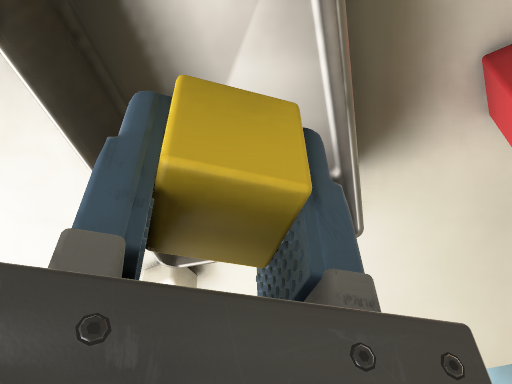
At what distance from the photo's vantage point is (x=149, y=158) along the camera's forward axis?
0.094 m

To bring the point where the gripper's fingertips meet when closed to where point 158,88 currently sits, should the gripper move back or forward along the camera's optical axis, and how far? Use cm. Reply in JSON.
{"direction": "forward", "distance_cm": 4.6}

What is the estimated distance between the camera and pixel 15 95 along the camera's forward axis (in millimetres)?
181

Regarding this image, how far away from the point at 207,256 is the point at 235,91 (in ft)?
0.148

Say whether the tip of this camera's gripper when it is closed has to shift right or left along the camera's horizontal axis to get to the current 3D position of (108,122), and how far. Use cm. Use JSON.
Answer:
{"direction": "left", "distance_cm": 5.0}

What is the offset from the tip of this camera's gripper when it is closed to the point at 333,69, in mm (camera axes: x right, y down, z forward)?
(41, -35, 23)

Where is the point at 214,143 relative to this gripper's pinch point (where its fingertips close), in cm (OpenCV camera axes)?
(0.2, 0.0, -3.8)

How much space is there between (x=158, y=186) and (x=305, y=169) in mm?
34

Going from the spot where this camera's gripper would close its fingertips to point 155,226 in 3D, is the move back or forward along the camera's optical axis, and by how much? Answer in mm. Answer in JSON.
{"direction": "back", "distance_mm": 31}

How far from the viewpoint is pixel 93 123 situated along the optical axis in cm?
15.8

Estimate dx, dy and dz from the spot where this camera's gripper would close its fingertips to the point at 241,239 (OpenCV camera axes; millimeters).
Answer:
(8, 23, -26)

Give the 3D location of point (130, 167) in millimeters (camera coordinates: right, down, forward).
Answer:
(-28, -5, 89)

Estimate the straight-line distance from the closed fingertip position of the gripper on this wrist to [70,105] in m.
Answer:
0.059

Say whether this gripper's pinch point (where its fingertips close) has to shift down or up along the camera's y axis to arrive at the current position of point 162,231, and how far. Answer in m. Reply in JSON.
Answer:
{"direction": "down", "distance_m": 0.021}

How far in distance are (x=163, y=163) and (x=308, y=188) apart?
33 mm

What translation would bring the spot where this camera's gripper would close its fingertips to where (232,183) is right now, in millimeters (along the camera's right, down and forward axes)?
(7, 9, -41)

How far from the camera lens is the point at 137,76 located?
0.563ft

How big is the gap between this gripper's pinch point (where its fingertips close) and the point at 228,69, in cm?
5.6

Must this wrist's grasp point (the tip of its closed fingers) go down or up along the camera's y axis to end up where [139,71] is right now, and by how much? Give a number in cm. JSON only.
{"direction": "up", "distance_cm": 3.9}

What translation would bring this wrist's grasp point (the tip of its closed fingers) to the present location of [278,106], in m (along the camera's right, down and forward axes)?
(0.018, -0.012, -0.020)
